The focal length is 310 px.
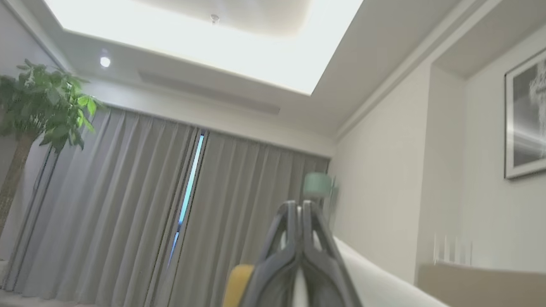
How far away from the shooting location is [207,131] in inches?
141.39

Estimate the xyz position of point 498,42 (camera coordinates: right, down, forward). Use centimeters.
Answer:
(125.5, -62.3, 168.2)

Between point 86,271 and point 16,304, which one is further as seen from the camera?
point 86,271

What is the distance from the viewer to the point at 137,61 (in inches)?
124.40

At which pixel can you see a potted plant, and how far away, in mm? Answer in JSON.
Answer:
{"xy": [37, 111], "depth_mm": 2524}

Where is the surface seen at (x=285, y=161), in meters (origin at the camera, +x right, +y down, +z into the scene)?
(0.141, 0.099, 3.647)

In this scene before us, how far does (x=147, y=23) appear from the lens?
8.821 feet

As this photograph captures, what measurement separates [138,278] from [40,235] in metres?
1.01

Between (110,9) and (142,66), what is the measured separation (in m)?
0.67

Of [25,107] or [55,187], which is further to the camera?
[55,187]

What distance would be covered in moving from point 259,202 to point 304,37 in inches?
70.46

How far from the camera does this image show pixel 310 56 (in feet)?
8.49

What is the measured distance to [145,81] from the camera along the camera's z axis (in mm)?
3489

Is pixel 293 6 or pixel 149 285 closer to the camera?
pixel 293 6

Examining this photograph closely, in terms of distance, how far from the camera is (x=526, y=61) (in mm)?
1512

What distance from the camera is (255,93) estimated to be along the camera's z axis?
3266 mm

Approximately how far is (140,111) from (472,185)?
318.9 centimetres

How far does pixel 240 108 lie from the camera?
11.864ft
